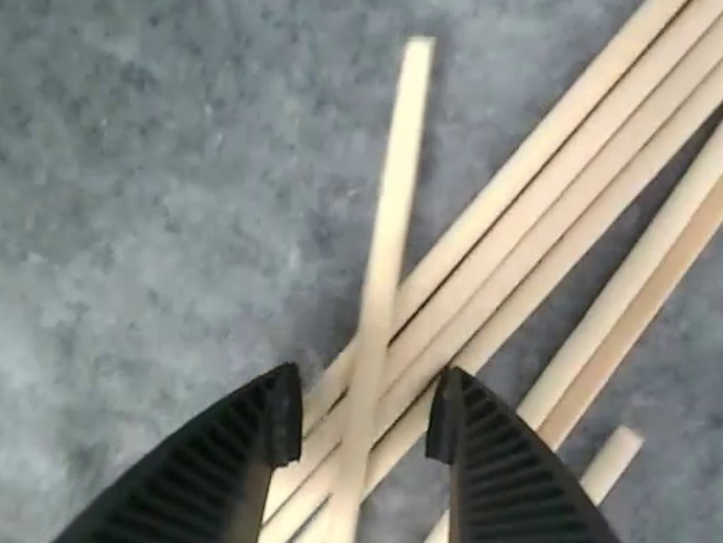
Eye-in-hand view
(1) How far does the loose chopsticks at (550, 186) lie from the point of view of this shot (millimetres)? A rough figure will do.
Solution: 132 mm
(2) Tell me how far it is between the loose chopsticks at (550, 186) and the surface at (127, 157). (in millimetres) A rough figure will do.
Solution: 84 mm
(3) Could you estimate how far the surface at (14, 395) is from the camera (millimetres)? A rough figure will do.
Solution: 128 mm
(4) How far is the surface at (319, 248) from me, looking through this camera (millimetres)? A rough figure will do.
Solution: 130 mm
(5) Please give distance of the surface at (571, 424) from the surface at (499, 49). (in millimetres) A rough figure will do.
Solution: 81 mm
